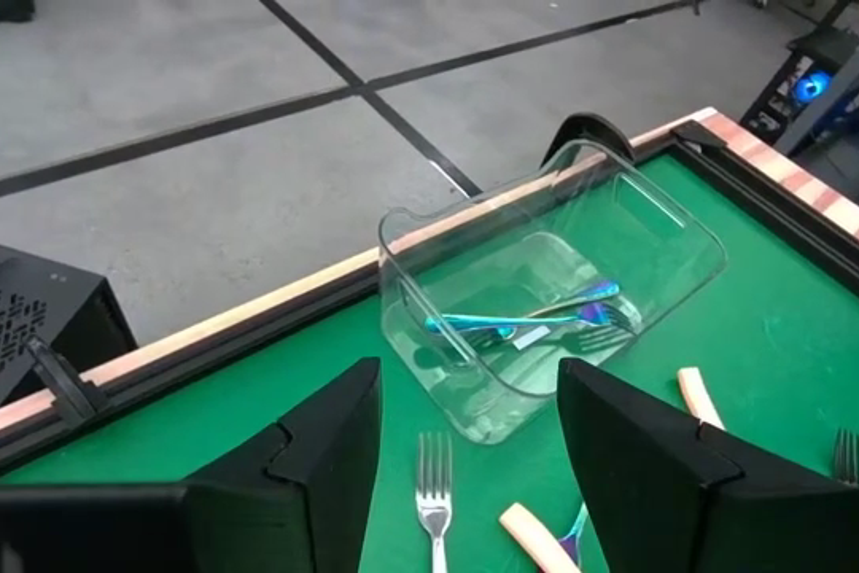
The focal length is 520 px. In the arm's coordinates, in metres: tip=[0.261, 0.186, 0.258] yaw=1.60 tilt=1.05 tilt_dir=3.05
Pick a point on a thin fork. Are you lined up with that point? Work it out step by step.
Thin fork: pixel (435, 443)
Going straight down, the gripper lands: below the picture
Error right in the picture ≈ 0.049 m
Error up in the picture ≈ 0.100 m
Picture right, in the arm's axes = (cos(yaw), sin(yaw)) = (cos(1.60), sin(1.60)) = (-0.029, 1.000)
Picture up, in the arm's axes = (-sin(yaw), cos(yaw)) = (-1.000, -0.029)
Move = error right · picture right + error up · picture up = 0.049 · (-0.029, 1.000) + 0.100 · (-1.000, -0.029) = (-0.101, 0.046) m
Target = tip + move = (0.261, 0.186) + (-0.101, 0.046) = (0.160, 0.232) m
Distance to move = √((-0.101)² + 0.046²) = 0.111 m
Lined up (within 0.02 m)? 0.111 ≥ 0.02, so no
